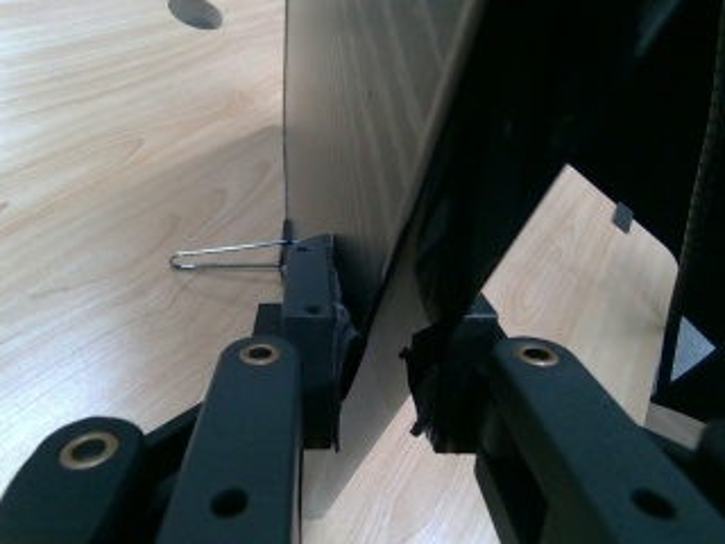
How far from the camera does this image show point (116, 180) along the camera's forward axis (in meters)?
0.301

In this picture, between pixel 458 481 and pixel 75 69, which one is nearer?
pixel 458 481

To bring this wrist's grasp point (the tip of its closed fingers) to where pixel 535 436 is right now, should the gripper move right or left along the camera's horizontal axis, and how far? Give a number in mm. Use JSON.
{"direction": "right", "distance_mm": 23}

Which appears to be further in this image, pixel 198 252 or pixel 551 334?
pixel 551 334

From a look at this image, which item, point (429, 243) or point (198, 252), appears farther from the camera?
point (198, 252)

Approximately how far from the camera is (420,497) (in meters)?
0.286

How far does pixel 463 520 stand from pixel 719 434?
256 mm

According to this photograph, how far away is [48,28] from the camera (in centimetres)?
34.2

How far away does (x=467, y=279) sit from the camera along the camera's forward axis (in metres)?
0.069

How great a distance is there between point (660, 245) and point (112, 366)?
0.574 metres

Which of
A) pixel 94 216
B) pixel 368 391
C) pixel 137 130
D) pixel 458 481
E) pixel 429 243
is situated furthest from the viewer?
pixel 137 130

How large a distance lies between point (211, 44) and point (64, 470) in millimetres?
434

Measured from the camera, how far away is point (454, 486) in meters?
0.300

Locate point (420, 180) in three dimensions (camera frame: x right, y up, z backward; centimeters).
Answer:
(0.7, 1.1, -6.1)

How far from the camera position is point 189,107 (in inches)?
14.30

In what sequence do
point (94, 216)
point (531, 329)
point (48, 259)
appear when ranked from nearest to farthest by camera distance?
point (48, 259), point (94, 216), point (531, 329)

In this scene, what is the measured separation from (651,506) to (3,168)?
33.4 cm

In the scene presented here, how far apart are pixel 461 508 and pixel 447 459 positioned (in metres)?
0.028

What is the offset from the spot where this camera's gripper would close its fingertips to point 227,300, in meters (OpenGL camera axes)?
(-0.082, -0.015, -0.182)

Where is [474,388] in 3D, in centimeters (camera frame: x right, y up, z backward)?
(1.9, -2.0, -8.5)

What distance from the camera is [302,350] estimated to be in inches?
3.29

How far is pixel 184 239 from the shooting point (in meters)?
0.302

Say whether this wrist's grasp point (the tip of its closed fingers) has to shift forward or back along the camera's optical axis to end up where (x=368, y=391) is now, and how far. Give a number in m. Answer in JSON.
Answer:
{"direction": "back", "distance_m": 0.017}

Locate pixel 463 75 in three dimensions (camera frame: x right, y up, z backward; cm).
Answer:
(1.0, 2.0, -5.1)

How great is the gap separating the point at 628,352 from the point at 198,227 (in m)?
0.376

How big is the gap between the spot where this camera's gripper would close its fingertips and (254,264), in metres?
0.216

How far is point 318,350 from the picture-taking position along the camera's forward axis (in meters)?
0.084
